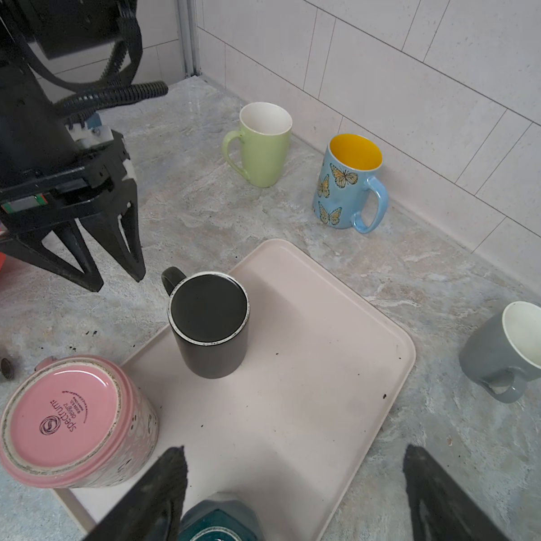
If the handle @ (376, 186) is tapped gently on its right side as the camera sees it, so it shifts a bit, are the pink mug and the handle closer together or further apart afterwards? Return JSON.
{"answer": "closer together"}
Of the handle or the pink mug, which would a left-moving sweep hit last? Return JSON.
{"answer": "the pink mug"}
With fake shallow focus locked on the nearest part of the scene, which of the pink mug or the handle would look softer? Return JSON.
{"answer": "the handle"}
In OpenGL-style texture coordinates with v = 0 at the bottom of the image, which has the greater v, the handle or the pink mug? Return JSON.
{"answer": "the handle"}
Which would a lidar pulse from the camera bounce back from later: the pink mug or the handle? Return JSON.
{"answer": "the handle"}
